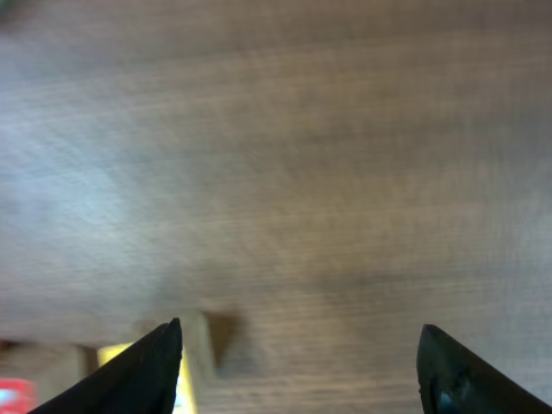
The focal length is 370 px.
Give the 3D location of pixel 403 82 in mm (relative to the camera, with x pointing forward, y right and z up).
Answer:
(150, 53, 51)

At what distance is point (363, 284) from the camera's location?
6.13 inches

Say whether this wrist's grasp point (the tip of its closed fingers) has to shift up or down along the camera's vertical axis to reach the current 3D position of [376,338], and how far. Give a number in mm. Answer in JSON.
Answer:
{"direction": "down", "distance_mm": 21}

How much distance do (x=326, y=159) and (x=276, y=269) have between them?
51mm

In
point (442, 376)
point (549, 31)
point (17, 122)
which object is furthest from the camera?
point (17, 122)

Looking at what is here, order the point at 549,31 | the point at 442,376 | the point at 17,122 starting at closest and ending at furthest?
the point at 442,376, the point at 549,31, the point at 17,122

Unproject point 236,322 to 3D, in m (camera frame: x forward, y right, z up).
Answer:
(0.162, -0.017, -0.050)

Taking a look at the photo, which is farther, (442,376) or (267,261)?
(267,261)

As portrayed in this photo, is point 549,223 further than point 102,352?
No

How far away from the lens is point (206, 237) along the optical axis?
0.162 m

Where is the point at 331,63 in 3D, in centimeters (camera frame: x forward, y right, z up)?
(15.3, 2.3, 5.9)

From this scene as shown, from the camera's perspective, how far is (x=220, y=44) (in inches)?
6.20

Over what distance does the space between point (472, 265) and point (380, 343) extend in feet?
0.166

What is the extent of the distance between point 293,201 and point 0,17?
0.491ft

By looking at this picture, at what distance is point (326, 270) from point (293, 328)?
0.093 ft

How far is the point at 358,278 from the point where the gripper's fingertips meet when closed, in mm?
68

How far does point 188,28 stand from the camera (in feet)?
0.521

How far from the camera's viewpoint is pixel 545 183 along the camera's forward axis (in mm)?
146

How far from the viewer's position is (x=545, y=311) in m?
0.148

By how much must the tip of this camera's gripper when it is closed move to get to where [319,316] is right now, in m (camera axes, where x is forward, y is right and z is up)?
(0.063, 0.013, -0.012)

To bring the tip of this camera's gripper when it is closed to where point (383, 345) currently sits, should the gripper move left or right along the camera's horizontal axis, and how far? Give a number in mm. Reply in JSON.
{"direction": "right", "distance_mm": 40}

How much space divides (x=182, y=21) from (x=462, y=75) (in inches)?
4.69

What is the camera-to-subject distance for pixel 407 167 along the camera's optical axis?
152 mm

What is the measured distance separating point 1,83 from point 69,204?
0.198 feet

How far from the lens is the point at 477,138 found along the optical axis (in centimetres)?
14.8

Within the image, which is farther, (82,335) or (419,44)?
(82,335)

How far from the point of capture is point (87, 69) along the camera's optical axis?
0.164 m
